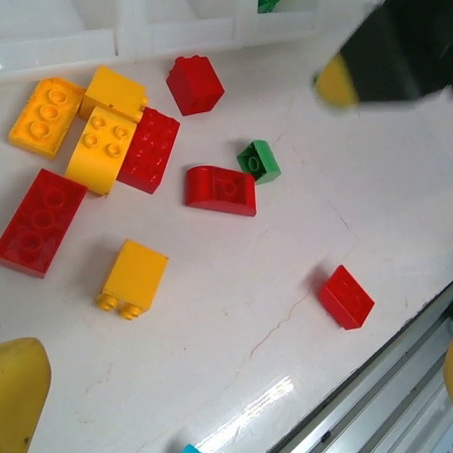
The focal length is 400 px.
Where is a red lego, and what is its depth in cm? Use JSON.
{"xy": [26, 248], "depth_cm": 23.8}
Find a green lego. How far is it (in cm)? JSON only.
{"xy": [257, 162], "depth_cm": 35.5}
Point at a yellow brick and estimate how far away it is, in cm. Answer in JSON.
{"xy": [39, 129], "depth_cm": 28.0}
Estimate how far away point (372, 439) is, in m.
0.337
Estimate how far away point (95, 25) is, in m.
0.325
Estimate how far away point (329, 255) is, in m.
0.381
